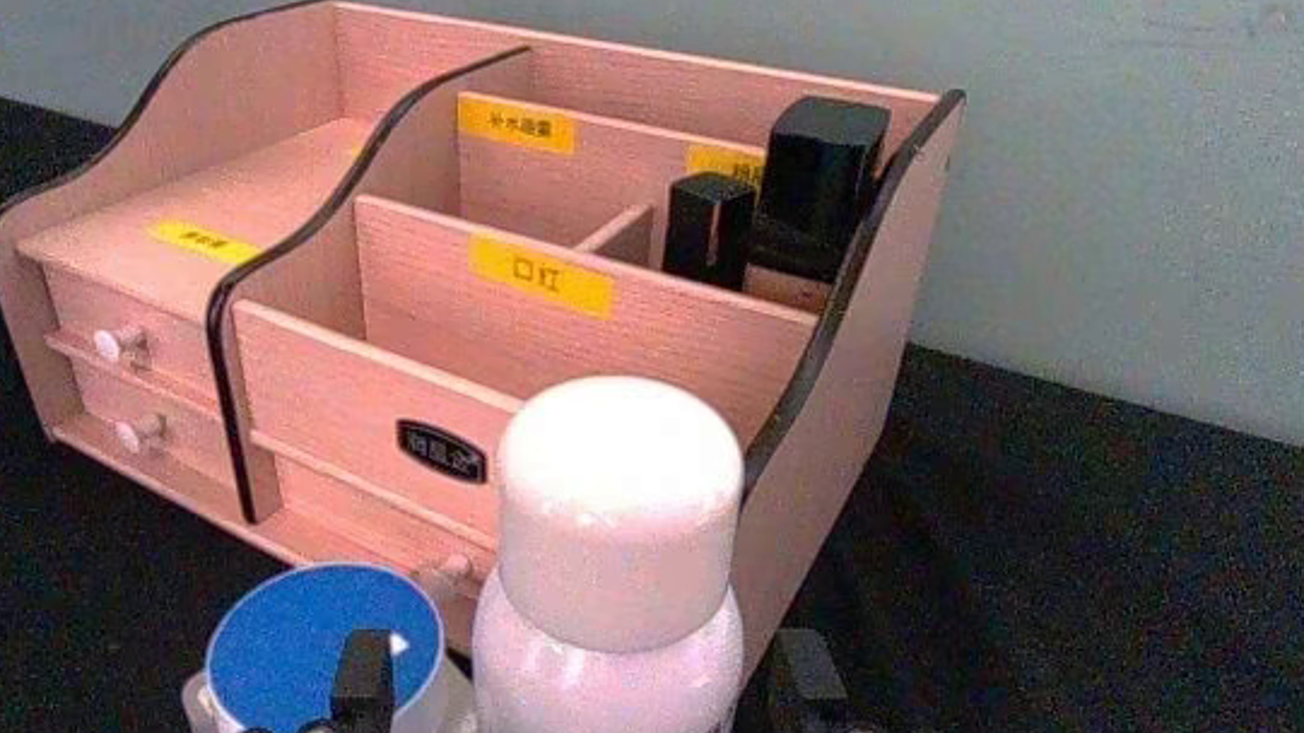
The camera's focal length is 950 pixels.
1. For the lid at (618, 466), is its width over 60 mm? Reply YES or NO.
NO
